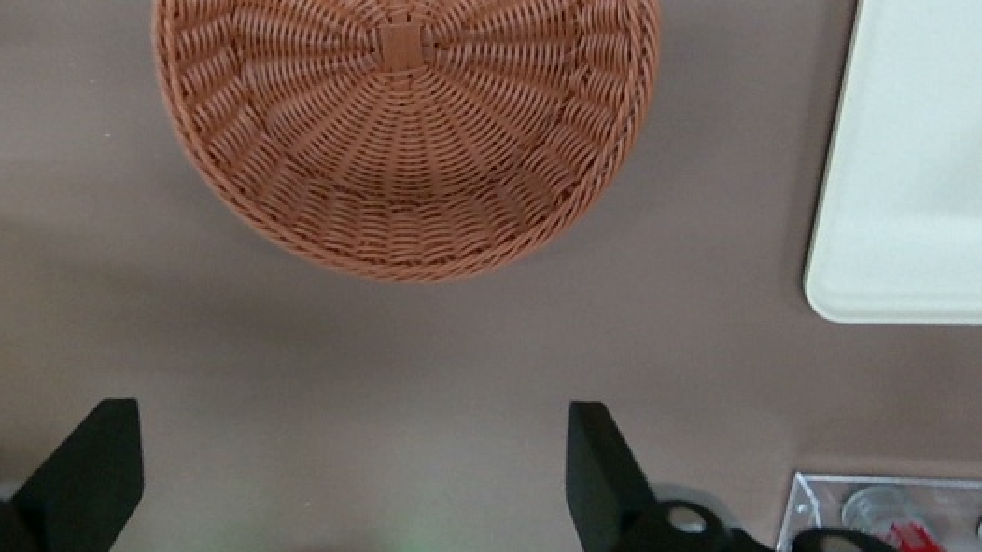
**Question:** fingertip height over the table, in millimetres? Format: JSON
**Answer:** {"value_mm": 337}

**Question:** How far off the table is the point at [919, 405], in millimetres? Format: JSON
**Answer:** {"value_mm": 0}

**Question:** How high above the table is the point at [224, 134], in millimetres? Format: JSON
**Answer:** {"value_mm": 38}

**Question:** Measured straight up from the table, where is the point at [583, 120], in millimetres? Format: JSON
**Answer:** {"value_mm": 34}

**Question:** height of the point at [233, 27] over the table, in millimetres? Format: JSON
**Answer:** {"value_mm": 15}

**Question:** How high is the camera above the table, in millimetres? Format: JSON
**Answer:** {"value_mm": 468}

